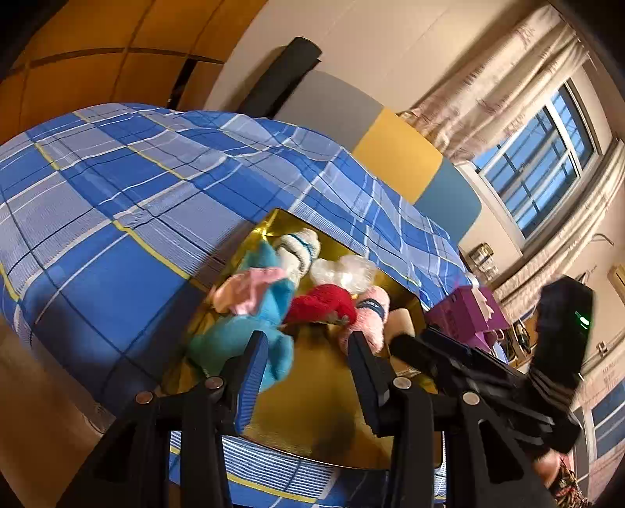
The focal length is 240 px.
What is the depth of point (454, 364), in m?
0.118
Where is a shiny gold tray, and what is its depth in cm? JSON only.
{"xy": [312, 421], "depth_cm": 19.6}
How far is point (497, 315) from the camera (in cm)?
24.6
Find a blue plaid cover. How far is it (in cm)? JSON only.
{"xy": [116, 187], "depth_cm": 24.3}
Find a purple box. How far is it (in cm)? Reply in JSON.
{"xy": [464, 312], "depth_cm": 27.5}
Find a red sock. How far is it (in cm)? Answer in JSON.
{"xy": [324, 305], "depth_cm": 23.5}
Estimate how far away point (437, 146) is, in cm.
101.4
